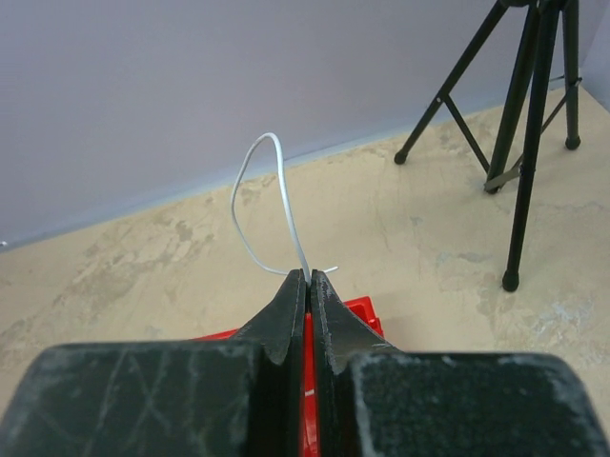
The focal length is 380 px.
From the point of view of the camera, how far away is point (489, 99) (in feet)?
2.08

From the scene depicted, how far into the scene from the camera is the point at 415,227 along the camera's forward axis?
1.771ft

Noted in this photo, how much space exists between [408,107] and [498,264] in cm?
31.1

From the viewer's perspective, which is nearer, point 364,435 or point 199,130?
point 364,435

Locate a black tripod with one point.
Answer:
[520,143]

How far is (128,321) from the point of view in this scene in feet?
1.85

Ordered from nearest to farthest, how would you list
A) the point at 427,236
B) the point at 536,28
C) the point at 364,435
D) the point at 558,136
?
the point at 364,435
the point at 536,28
the point at 427,236
the point at 558,136

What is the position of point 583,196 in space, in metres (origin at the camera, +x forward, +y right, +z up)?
(0.506, 0.370, 0.052)

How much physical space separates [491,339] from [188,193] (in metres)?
0.54

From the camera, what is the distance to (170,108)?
578 millimetres

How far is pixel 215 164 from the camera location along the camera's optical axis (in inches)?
26.42

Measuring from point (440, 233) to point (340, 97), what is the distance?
271mm

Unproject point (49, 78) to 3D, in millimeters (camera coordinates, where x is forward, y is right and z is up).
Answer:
(518, -368, 218)

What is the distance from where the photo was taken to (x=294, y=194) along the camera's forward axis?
0.62 m

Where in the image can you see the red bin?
(361, 309)

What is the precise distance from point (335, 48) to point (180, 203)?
370 millimetres

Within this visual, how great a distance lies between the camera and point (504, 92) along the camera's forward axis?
0.63 metres

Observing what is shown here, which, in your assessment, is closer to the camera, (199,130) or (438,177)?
(438,177)

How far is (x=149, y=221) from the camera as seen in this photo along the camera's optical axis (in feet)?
2.19
